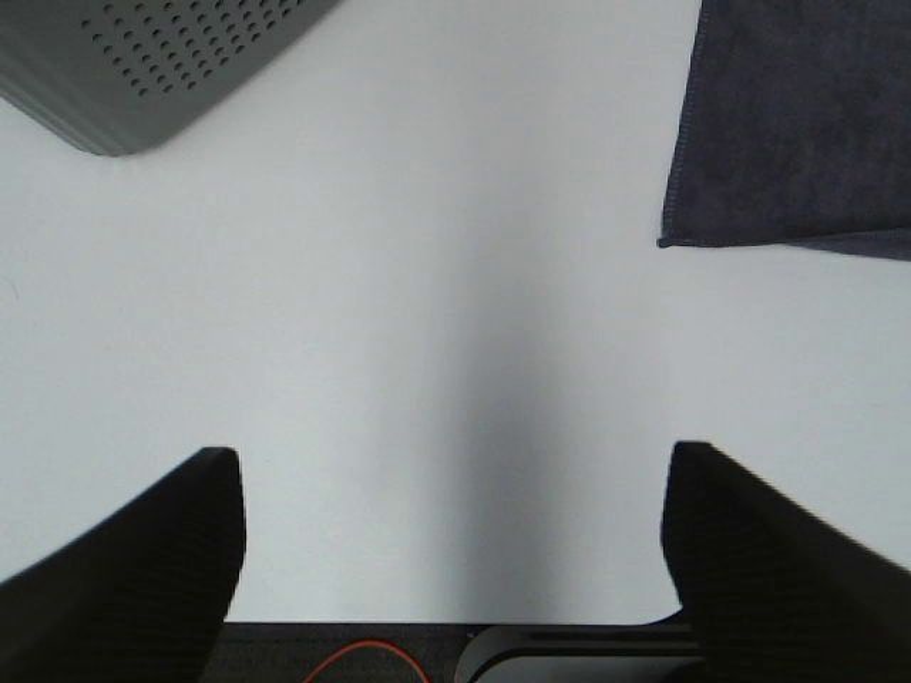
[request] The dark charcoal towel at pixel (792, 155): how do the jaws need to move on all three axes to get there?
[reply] Shift 20.1 centimeters right, 1.1 centimeters up and 31.0 centimeters forward.
